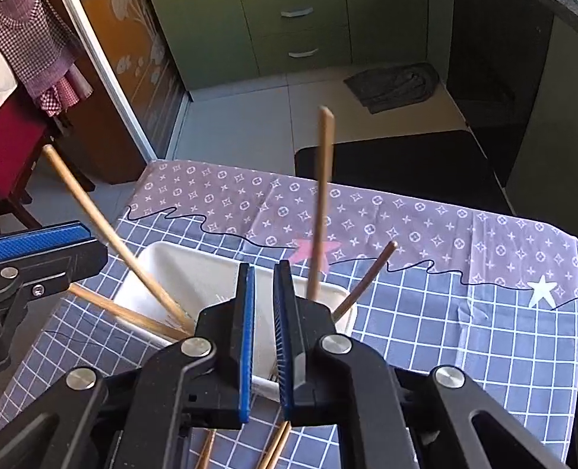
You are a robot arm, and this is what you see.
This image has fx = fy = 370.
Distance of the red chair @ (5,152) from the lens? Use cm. about 99.3 centimeters
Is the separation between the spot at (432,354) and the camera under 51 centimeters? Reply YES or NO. YES
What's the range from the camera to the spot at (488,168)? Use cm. about 127.7 centimeters
